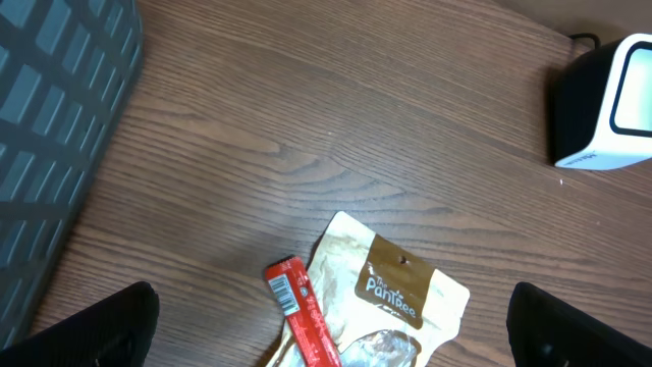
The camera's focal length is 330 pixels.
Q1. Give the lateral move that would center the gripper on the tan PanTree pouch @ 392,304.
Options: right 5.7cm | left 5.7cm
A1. right 5.7cm

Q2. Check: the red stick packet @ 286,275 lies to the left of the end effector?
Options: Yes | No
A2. Yes

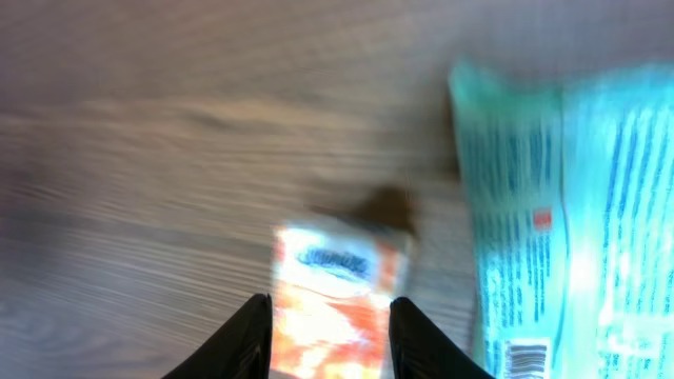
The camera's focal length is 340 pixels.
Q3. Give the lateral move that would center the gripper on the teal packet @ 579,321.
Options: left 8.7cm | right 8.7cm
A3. right 8.7cm

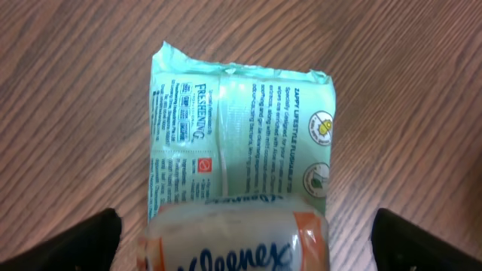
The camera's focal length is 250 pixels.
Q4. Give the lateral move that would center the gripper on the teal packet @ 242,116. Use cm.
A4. right 0.1cm

